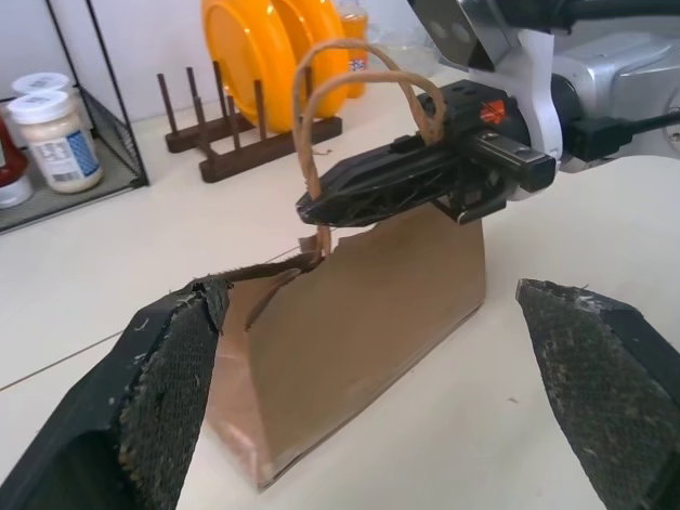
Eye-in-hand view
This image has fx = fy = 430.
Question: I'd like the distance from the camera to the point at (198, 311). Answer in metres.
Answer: 0.086 m

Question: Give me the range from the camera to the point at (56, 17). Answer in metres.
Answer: 0.515 m

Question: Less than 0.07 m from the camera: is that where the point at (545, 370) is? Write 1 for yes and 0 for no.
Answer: 0

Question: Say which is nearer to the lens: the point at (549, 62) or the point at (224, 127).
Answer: the point at (549, 62)

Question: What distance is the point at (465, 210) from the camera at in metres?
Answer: 0.209 m

